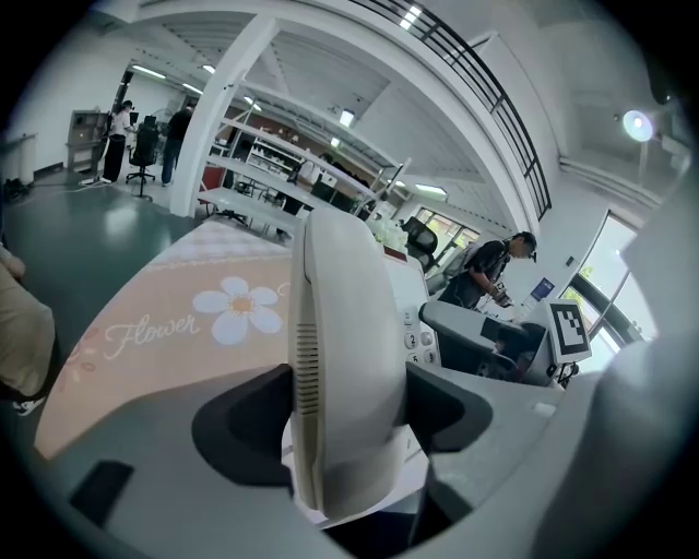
Along the viewing axis, point (x=285, y=190) lies beyond point (x=276, y=260) by 1.04m.
Along the camera's viewing axis, point (x=480, y=205) is 2.93m out.
In this image, the depth of point (x=301, y=141) is roughly 4.50m.
